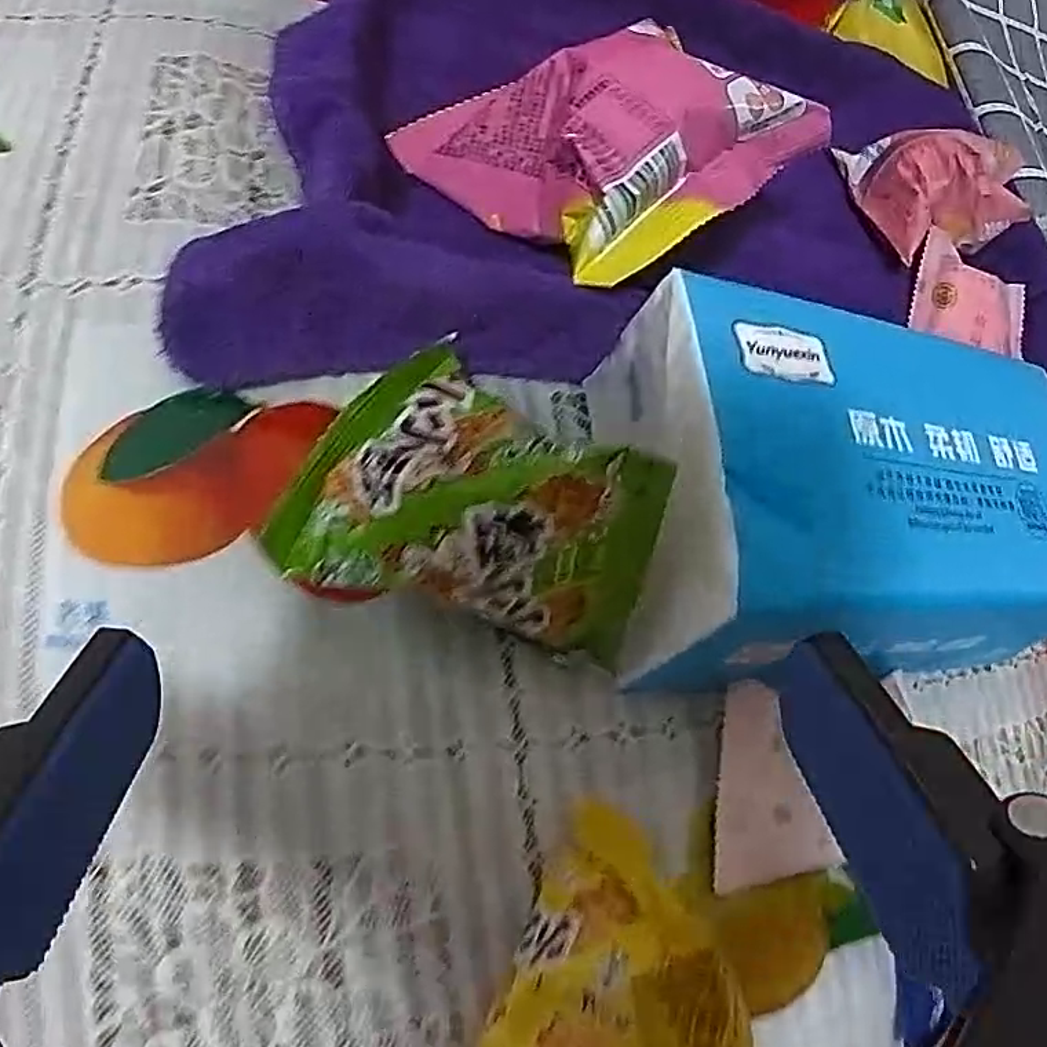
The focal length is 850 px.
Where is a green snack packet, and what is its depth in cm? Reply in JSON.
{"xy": [427, 486], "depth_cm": 16.5}
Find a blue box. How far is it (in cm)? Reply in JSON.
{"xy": [886, 486], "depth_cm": 18.0}
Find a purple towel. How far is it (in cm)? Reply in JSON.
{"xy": [451, 2], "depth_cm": 32.1}
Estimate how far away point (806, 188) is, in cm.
33.6
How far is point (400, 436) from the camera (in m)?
0.18
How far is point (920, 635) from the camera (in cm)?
19.1
